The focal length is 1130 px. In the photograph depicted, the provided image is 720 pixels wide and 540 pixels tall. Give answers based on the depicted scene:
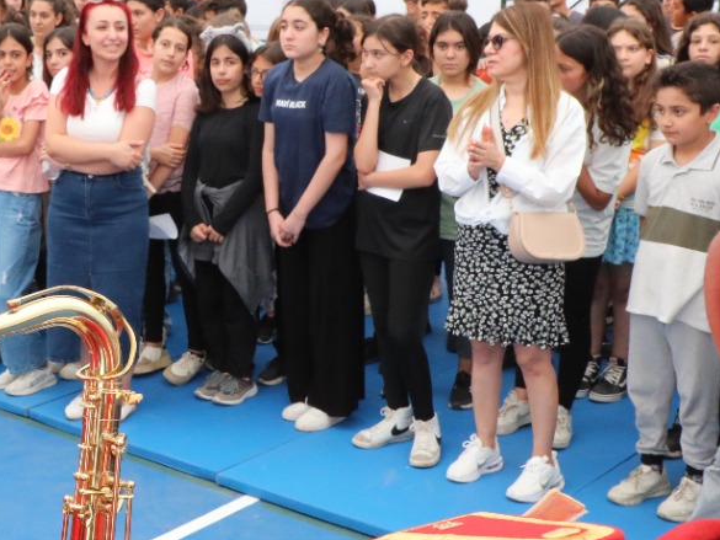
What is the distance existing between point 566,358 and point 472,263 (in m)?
0.89

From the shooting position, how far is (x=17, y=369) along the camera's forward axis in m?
6.17

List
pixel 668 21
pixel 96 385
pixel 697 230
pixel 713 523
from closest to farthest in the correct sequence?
1. pixel 713 523
2. pixel 96 385
3. pixel 697 230
4. pixel 668 21

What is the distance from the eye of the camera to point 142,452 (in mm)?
5373

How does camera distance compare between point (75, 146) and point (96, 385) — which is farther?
point (75, 146)

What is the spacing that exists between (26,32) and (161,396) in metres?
2.11

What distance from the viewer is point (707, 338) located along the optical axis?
455cm

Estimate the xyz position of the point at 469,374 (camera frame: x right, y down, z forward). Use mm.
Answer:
(537, 544, 6164)

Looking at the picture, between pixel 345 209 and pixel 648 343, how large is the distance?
1488 millimetres

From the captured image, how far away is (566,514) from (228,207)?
14.6ft

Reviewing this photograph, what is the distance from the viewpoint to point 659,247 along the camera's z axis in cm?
462

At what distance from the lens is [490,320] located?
16.0ft

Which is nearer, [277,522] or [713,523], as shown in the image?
[713,523]

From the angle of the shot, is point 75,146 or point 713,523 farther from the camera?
point 75,146

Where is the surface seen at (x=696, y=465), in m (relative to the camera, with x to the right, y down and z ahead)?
(1.26, 0.76, 4.78)

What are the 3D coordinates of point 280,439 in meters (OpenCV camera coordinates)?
(-0.40, 0.83, 5.56)

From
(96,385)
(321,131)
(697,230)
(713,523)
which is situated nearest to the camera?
(713,523)

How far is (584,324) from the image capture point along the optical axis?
5577 mm

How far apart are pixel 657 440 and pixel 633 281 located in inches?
28.1

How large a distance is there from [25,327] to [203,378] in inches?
173

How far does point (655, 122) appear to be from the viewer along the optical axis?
16.3 feet

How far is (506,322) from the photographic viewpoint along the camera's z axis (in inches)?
191

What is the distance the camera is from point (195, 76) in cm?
602
